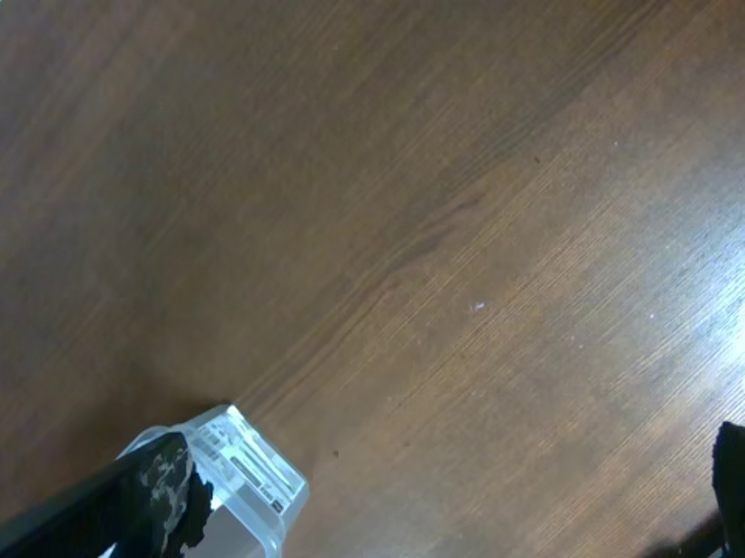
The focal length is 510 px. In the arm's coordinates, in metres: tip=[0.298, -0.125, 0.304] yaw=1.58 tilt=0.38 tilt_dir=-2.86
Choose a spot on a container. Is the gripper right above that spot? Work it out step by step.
Container: pixel (259, 485)
Where the gripper would land: (477, 296)
Offset right in the image ≈ -0.161 m
Offset up in the image ≈ -0.141 m
Image right, in the arm's axes = (cos(yaw), sin(yaw)) = (cos(1.58), sin(1.58)) = (-0.009, 1.000)
Image up, in the arm's axes = (-sin(yaw), cos(yaw)) = (-1.000, -0.009)
Move = offset right × image right + offset up × image up = -0.161 × (-0.009, 1.000) + (-0.141) × (-1.000, -0.009) = (0.142, -0.160) m
New position = tip + move = (0.298, -0.125) + (0.142, -0.160) = (0.440, -0.285) m
Length of the move = √(0.142² + (-0.160)²) = 0.214 m
Lined up (within 0.02 m)? 0.214 ≥ 0.02, so no
